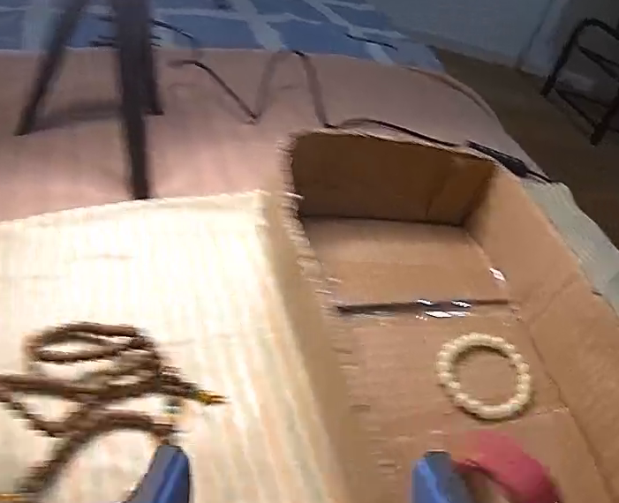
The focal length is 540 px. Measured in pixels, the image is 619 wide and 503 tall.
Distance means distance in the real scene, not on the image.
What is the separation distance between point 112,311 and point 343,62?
0.441 metres

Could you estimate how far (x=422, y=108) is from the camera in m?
0.564

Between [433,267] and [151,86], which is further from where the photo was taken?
[151,86]

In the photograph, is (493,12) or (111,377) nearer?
(111,377)

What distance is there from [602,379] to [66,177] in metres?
0.360

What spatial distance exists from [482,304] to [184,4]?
1.895 ft

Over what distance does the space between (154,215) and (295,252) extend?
0.396 ft

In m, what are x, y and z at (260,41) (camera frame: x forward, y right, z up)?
(0.625, -0.057, 0.256)

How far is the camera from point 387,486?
17.1 cm

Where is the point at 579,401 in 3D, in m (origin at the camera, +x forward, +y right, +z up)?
(0.287, 0.162, -0.085)

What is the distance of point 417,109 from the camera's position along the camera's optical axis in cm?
55.9

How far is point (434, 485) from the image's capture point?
99mm

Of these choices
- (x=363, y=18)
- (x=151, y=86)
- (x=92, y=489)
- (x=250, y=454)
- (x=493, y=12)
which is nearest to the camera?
(x=92, y=489)

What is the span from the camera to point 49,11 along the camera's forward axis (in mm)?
574

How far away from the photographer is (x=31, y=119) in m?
0.366

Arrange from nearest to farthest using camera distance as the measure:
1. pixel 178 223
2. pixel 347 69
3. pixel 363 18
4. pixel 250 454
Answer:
pixel 250 454, pixel 178 223, pixel 347 69, pixel 363 18

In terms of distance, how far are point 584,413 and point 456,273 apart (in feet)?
0.402

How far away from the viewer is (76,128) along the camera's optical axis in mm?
385

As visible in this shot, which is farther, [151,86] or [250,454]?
[151,86]

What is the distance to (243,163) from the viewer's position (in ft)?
1.306

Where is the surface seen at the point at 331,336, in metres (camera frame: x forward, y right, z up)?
(0.212, 0.009, -0.033)

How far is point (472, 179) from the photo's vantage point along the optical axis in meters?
0.369

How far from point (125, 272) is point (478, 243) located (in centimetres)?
24.1
